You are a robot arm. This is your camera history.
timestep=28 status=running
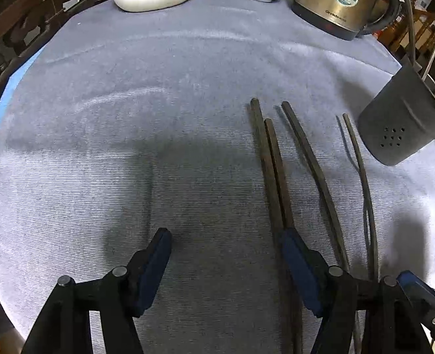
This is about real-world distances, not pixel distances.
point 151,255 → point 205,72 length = 16 cm
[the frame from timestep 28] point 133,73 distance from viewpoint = 17 cm
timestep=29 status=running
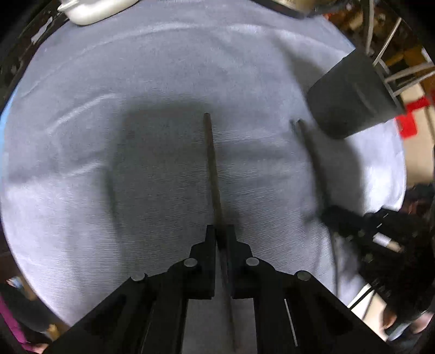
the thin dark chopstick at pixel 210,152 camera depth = 12 cm
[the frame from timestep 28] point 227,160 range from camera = 14 cm
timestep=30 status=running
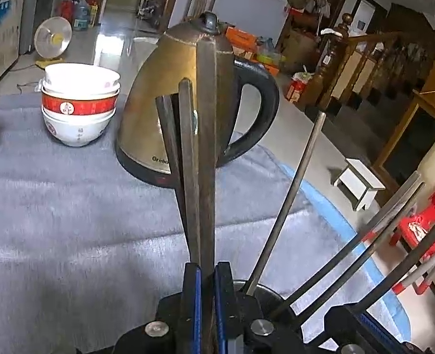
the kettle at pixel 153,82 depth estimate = 35 cm
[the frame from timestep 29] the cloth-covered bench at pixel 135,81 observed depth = 11 cm
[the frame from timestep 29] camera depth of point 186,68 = 12 cm
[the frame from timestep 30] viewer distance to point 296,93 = 318 cm
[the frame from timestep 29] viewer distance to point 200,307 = 11 cm
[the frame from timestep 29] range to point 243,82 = 13 cm
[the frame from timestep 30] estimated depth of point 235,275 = 33 cm
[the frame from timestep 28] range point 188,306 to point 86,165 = 12 cm
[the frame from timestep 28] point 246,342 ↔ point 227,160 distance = 12 cm
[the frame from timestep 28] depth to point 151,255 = 9 cm
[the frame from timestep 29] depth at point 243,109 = 13 cm
